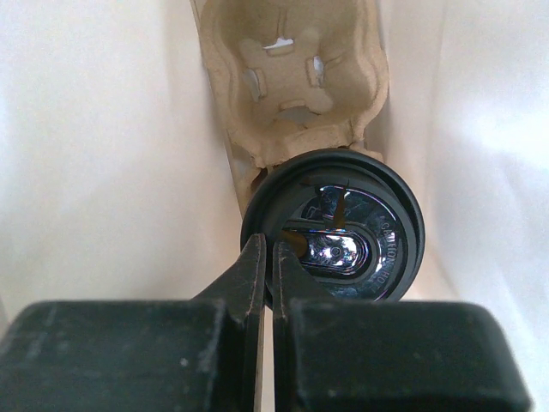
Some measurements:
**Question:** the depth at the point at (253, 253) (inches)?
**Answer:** about 4.6 in

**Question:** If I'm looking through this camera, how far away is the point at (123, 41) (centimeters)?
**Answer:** about 22.0 cm

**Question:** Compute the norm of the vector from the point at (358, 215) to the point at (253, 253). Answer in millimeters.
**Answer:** about 54 mm

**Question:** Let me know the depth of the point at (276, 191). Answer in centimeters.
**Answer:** about 14.5 cm

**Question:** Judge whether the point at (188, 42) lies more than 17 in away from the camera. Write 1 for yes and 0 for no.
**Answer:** 0

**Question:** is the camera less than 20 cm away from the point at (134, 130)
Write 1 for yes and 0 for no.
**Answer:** 0

